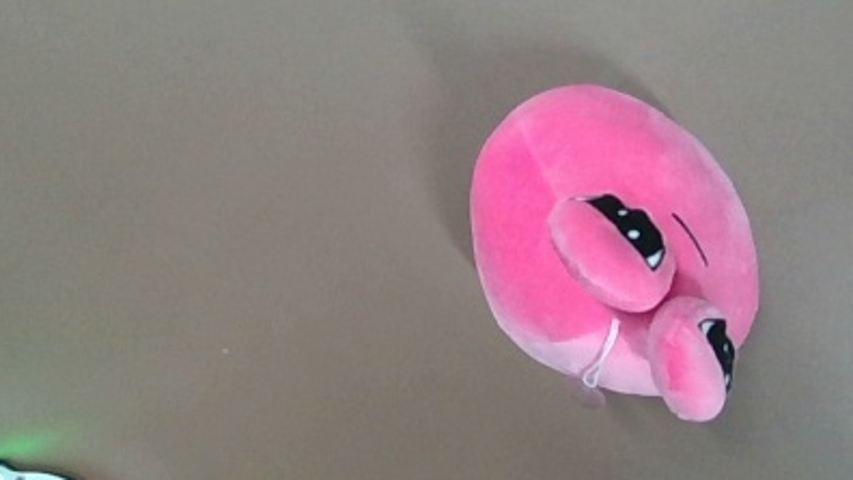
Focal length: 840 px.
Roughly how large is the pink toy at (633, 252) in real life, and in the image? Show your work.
True size ≈ 17.1 cm
Endpoints: (473, 194), (757, 297)
Size in the image = √((757 - 473)² + (297 - 194)²) = 302 px
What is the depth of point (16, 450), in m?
0.666
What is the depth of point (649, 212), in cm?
41.9
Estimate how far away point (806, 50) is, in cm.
50.4
